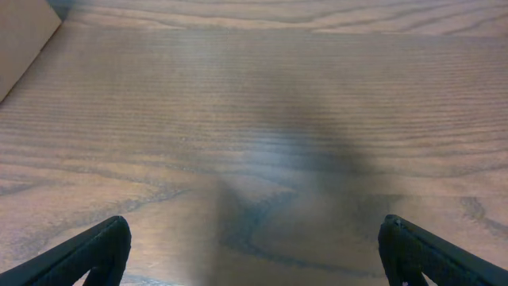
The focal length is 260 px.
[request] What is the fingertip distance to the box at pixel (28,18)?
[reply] 315 mm
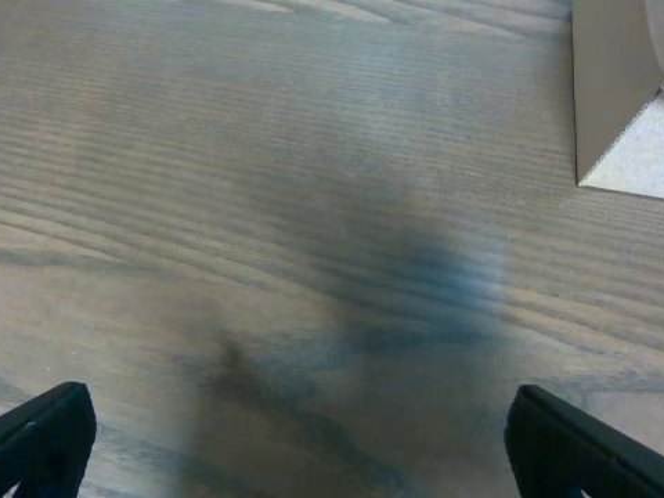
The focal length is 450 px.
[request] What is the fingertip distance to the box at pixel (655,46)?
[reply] 180 mm
